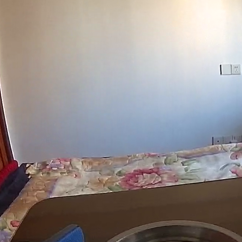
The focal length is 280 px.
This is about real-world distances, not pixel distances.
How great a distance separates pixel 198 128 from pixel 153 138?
382 mm

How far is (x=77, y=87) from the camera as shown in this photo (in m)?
2.272

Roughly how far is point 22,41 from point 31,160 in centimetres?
104.9

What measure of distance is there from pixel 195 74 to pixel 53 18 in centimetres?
127.0

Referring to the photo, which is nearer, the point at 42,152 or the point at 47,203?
the point at 47,203

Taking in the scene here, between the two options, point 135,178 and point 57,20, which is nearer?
point 135,178

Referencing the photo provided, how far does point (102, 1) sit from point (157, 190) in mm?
1953

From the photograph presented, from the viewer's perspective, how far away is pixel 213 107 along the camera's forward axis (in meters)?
2.208

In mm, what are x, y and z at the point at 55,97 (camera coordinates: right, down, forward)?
(-560, -206, 2303)

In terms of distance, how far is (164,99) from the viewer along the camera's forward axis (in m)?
2.231

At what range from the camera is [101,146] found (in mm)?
2345

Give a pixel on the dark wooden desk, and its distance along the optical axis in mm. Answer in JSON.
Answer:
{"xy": [209, 203], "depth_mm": 471}

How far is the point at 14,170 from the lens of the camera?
1322 millimetres

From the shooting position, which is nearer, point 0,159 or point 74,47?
point 0,159

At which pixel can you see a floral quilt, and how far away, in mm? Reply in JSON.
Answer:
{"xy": [157, 169], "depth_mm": 1354}

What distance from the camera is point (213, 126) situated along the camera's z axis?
223.5 centimetres

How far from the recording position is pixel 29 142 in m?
2.399

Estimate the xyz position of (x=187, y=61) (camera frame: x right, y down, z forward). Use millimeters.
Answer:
(520, -489, 2160)

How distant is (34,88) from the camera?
2302 mm
